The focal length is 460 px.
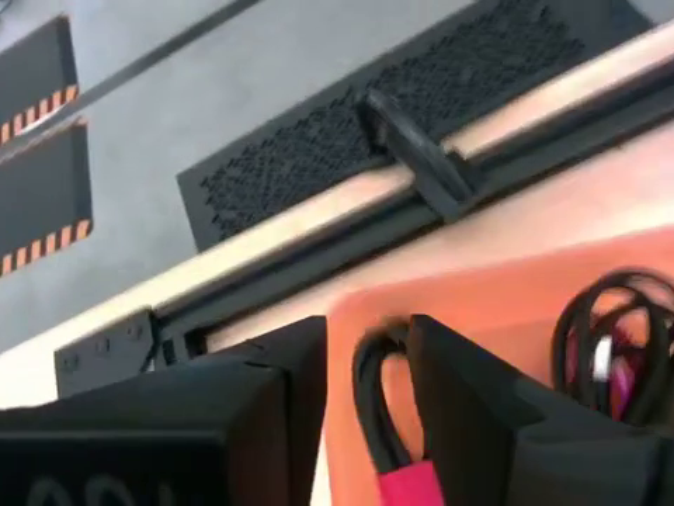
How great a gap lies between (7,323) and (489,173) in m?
1.770

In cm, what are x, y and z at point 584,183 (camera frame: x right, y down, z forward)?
(11.0, -3.1, 20.5)

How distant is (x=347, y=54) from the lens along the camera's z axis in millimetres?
1414

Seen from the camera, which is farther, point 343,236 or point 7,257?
point 7,257

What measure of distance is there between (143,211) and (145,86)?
1.711ft

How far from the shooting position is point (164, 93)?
1.618 meters

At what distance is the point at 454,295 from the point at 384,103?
0.092 m

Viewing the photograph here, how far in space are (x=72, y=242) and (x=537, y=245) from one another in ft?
5.448

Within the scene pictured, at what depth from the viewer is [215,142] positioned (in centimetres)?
146.7

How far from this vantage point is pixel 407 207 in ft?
0.707

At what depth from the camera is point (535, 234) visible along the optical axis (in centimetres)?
20.5

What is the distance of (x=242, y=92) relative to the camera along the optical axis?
4.911ft

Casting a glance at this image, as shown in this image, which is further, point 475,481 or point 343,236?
point 343,236

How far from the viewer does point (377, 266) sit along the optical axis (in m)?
0.223

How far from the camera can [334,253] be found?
221 mm

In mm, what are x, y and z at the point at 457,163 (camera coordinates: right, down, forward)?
(53, -39, 203)

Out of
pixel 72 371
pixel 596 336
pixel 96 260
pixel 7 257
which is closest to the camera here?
pixel 596 336
